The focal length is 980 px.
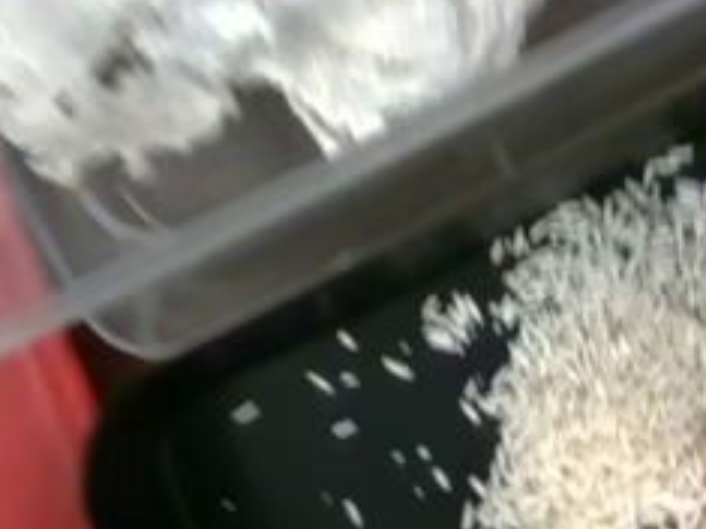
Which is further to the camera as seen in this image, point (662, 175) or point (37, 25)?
point (662, 175)

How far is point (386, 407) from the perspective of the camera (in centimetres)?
25.7

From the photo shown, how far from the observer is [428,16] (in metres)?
0.229

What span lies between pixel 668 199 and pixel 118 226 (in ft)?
0.467

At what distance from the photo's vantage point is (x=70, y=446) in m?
0.258

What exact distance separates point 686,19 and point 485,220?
91 millimetres

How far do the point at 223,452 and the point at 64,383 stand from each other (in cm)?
4.5

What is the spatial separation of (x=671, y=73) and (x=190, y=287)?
0.416ft

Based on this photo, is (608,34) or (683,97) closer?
(608,34)

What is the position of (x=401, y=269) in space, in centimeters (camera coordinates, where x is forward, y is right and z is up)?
(25.2, 1.2, -0.1)

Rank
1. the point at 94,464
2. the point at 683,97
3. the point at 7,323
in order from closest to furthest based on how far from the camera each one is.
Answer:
the point at 7,323 → the point at 94,464 → the point at 683,97

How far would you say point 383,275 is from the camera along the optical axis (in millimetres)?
251

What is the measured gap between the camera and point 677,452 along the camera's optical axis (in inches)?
9.79

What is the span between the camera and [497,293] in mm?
258

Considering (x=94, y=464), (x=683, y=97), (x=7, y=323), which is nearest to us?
(x=7, y=323)

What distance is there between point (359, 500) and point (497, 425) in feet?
0.130

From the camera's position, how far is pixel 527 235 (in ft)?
0.845

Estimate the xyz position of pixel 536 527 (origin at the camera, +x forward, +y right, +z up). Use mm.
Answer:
(251, 44, -63)

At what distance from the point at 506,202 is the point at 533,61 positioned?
0.275 feet

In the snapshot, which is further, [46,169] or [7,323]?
[46,169]

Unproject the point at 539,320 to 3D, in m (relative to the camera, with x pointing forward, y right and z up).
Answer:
(0.256, 0.046, -0.013)

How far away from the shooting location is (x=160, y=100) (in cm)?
23.1

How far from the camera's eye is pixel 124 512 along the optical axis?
0.760ft
